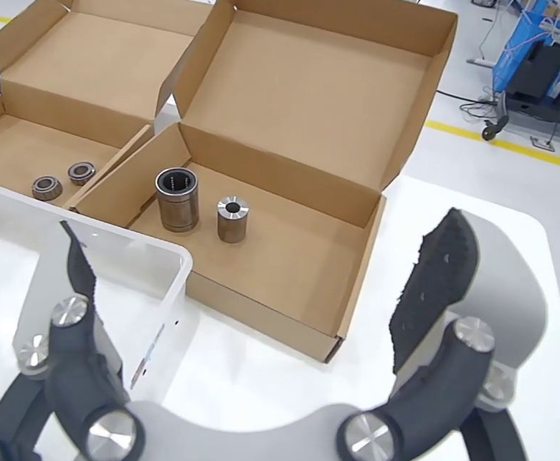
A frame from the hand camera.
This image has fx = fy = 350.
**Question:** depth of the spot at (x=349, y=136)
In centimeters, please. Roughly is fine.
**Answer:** 45

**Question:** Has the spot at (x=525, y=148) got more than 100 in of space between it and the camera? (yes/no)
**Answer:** no

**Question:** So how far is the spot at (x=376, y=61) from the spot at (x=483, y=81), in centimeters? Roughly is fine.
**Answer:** 237

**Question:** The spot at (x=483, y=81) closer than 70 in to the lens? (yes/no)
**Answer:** no

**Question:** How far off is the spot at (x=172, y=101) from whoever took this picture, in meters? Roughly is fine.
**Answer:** 0.52

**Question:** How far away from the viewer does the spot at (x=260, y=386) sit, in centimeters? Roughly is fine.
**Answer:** 34

